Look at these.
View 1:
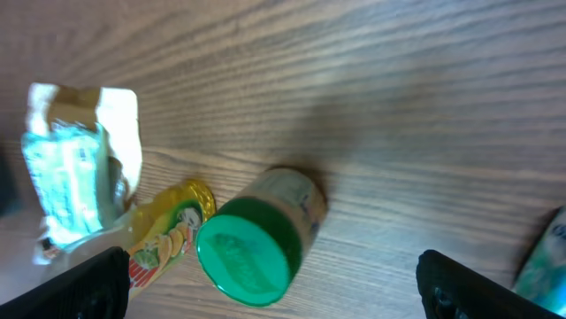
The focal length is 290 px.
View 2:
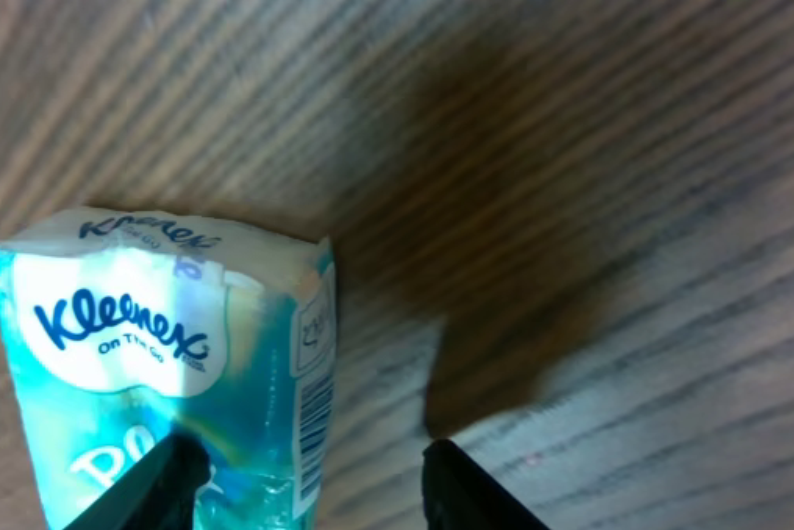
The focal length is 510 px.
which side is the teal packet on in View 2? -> left
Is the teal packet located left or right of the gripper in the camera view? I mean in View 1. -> left
